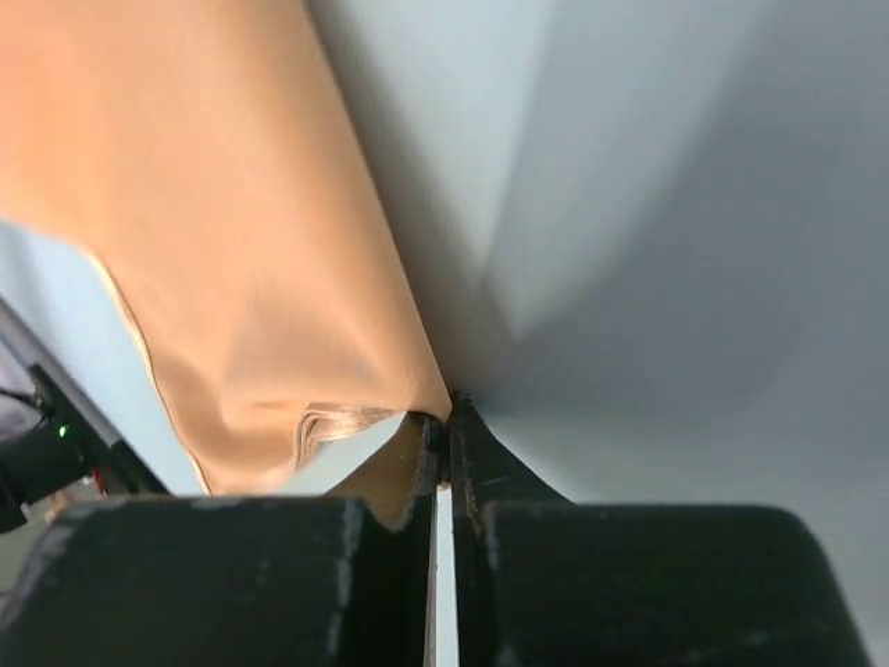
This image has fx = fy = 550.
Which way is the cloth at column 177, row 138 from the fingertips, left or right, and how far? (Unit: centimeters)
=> left by 9.5 centimeters
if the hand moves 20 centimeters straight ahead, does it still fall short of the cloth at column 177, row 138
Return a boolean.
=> false
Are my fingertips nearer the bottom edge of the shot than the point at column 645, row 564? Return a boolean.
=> false
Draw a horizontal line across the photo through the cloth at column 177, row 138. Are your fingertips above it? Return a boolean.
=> false
